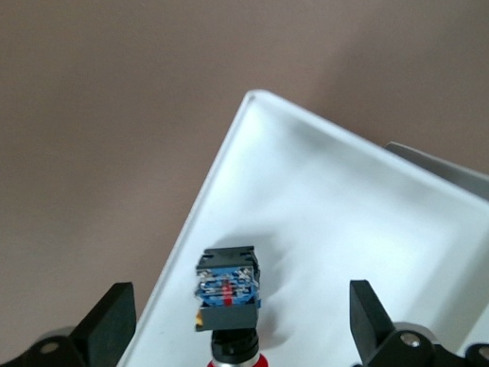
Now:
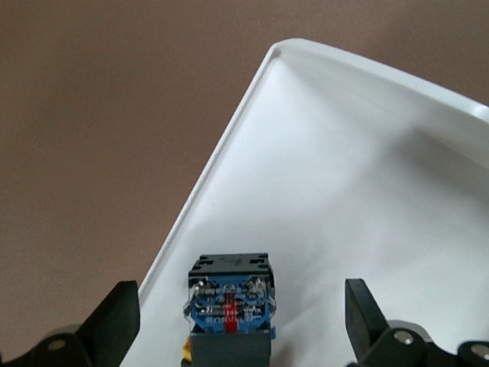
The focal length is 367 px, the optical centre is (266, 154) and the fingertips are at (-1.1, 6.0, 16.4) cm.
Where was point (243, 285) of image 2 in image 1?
[235, 273]
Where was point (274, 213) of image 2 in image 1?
[257, 214]
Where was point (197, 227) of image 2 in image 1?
[200, 229]
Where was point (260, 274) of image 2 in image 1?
[246, 266]
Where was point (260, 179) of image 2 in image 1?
[245, 189]
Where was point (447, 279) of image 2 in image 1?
[393, 257]
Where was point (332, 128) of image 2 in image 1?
[299, 149]
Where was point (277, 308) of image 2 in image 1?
[262, 286]
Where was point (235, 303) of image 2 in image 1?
[230, 286]
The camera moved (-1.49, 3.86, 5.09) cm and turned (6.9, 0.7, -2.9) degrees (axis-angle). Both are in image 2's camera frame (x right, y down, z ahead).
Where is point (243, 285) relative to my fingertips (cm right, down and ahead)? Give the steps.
Match in image 1: (235, 273)
Lens distortion: small
Without the rotation = (235, 273) rotated by (-6.9, -0.7, 2.9) degrees = (221, 322)
Shift in y = 322 - 285 = 37 px
Pixels from centre = 322 - 154 = 168 px
Depth = (focal length * move down - pixels from centre * move ahead) / shift = (367 * 3.86 - 168 * 5.09) / 37 = (1416.62 - 855.12) / 37 = 561.5 / 37 = 15.2 cm
Right of the camera = (x - centre x) * depth / focal length = (243 - 266) * 15.2 / 367 = -1.0 cm
Down from the camera = (y - centre y) * depth / focal length = (285 - 154) * 15.2 / 367 = 5.4 cm
From the fingertips = (right, down, depth) - fingertips = (-1.0, 5.4, 15.2) - (-1.1, 6.0, 16.4) = (0.1, -0.6, -1.2) cm
Would the fingertips close on that exact spot? yes
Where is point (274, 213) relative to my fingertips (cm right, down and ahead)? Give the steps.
Match in image 1: (257, 214)
Lens distortion: small
Without the rotation = (257, 214) rotated by (-6.9, -0.7, 2.9) degrees = (248, 260)
Shift in y = 260 - 213 = 47 px
Pixels from centre = 260 - 154 = 106 px
Depth = (focal length * move down - pixels from centre * move ahead) / shift = (367 * 3.86 - 106 * 5.09) / 47 = (1416.62 - 539.54) / 47 = 877.08 / 47 = 18.7 cm
Right of the camera = (x - centre x) * depth / focal length = (274 - 266) * 18.7 / 367 = 0.4 cm
Down from the camera = (y - centre y) * depth / focal length = (213 - 154) * 18.7 / 367 = 3.0 cm
From the fingertips = (right, down, depth) - fingertips = (0.4, 3.0, 18.7) - (-1.1, 6.0, 16.4) = (1.5, -3.0, 2.3) cm
Would the fingertips close on that exact spot? no
